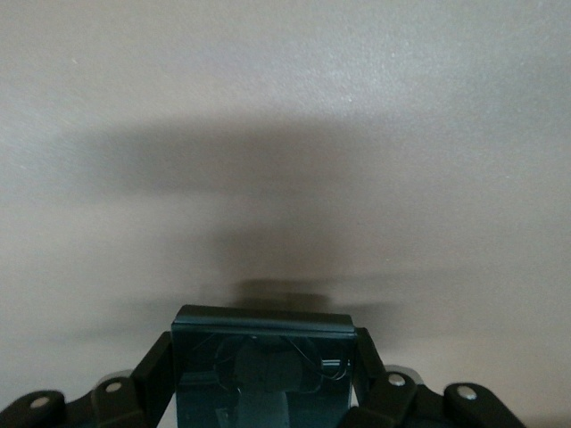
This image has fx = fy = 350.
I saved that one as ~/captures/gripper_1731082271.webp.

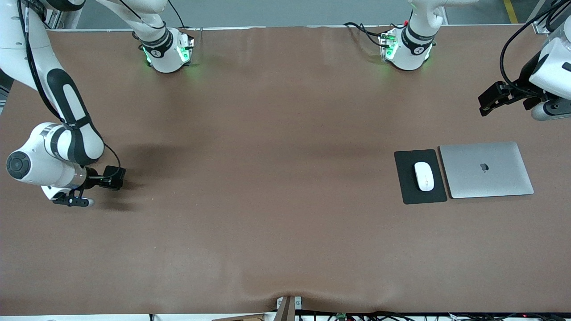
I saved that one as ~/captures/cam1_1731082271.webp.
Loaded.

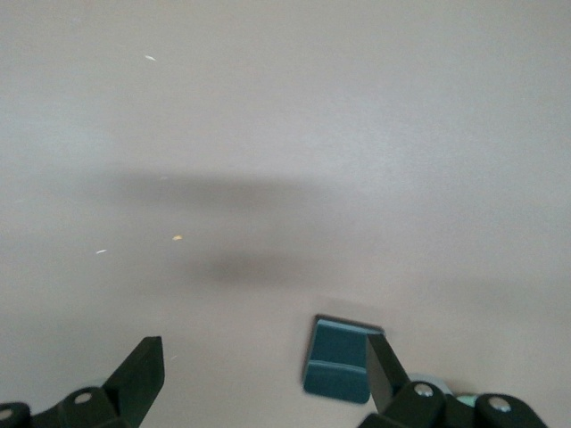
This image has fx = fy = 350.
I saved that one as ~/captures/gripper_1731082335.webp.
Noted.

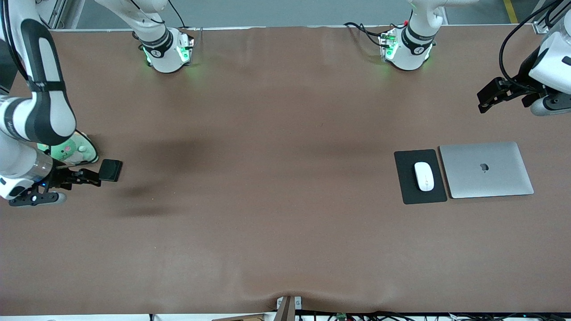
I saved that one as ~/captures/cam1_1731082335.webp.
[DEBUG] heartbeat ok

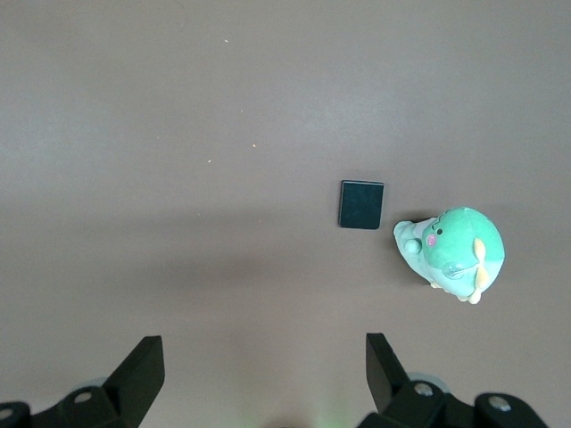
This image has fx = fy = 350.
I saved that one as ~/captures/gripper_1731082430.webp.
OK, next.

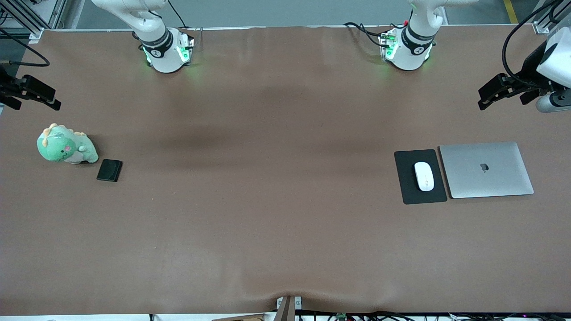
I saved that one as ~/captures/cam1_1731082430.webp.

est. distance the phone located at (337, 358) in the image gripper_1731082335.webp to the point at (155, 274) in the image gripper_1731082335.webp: 0.21 m
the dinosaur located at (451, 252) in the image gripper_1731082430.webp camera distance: 0.46 m
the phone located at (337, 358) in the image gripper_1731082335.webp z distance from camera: 0.36 m
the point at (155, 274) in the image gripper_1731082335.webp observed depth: 0.36 m
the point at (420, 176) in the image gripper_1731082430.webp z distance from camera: 0.60 m
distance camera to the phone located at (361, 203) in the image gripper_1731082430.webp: 0.61 m
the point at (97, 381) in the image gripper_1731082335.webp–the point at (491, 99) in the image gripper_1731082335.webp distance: 0.50 m
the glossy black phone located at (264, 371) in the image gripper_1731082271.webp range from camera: 0.14 m
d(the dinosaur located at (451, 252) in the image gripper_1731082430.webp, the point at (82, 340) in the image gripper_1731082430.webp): 0.68 m
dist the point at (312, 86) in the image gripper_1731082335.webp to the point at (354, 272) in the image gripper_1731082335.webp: 0.19 m
